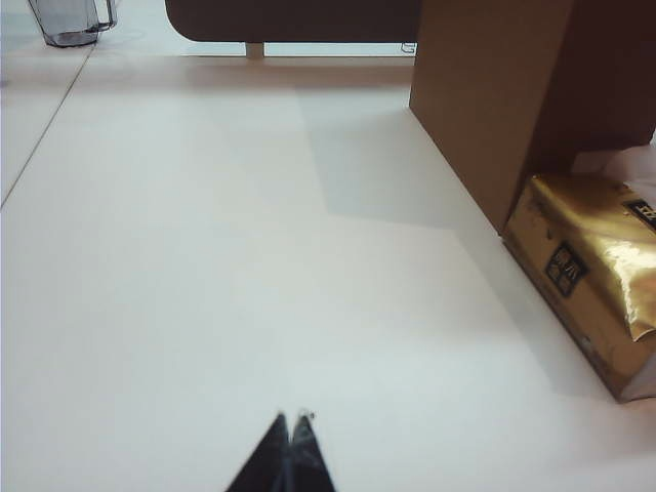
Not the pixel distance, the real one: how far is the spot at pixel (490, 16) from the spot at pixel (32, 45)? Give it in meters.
The spot at pixel (32, 45) lies at a distance from the spot at pixel (490, 16) of about 0.570 meters.
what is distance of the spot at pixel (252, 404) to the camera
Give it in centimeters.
The estimated depth of the spot at pixel (252, 404) from the camera is 22.9 centimeters.
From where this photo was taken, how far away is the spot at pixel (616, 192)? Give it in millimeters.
The spot at pixel (616, 192) is at a depth of 280 millimeters.
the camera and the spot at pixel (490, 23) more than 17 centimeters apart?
Yes
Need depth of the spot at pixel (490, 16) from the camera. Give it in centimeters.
The range from the camera to the spot at pixel (490, 16) is 33.2 centimeters.
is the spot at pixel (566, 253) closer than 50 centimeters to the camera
Yes
